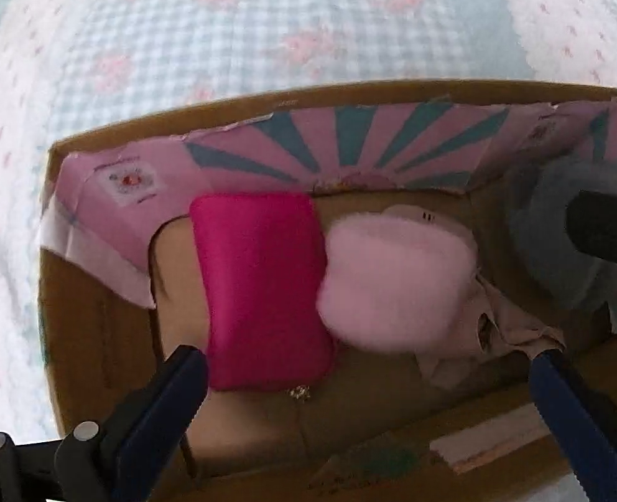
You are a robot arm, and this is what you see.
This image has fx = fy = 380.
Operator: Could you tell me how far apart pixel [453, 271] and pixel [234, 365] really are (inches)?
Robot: 4.4
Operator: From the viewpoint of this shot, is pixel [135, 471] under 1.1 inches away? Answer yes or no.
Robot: No.
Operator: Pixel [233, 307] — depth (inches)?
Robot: 7.0
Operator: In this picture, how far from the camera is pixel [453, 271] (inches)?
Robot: 6.7
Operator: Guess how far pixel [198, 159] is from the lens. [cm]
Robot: 17.3
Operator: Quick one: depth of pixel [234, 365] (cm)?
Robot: 17.1
